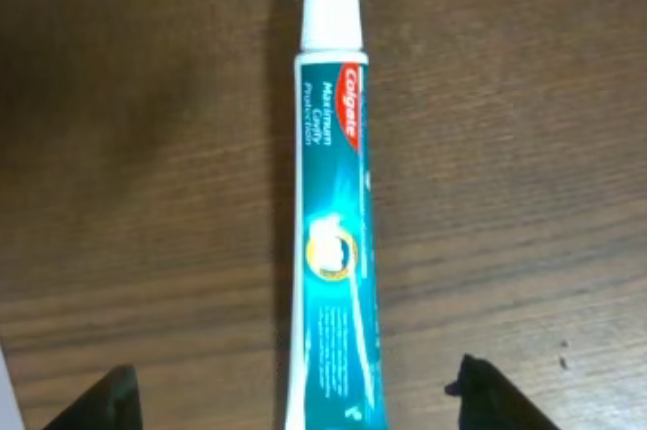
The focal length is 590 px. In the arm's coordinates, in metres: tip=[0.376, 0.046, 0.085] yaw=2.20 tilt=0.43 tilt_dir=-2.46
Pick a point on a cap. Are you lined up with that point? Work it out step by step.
Cap: pixel (331, 18)
Where the gripper would land: (284, 290)
Offset right in the picture ≈ 0.013 m
Offset up in the picture ≈ 0.082 m
Picture right, in the arm's axes = (cos(yaw), sin(yaw)) = (cos(2.20), sin(2.20)) = (-0.589, 0.808)
Picture up, in the arm's axes = (-sin(yaw), cos(yaw)) = (-0.808, -0.589)
Move = offset right × picture right + offset up × picture up = 0.013 × (-0.589, 0.808) + 0.082 × (-0.808, -0.589) = (-0.074, -0.038) m
New position = tip + move = (0.376, 0.046) + (-0.074, -0.038) = (0.302, 0.008) m
Length of the move = √((-0.074)² + (-0.038)²) = 0.083 m
Lined up (within 0.02 m)? 0.083 ≥ 0.02, so no
